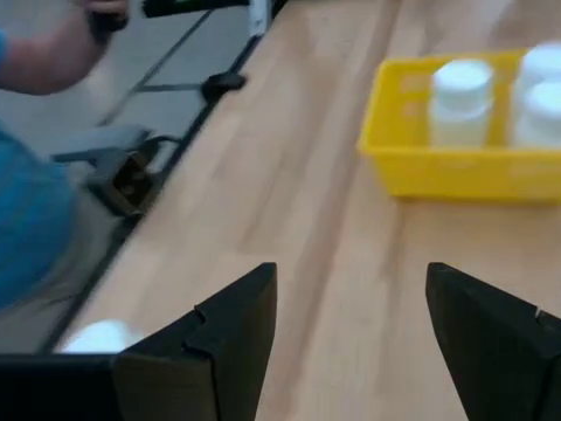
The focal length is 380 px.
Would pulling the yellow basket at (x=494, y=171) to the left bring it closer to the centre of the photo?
yes
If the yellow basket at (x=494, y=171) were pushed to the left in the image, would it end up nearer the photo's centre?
yes
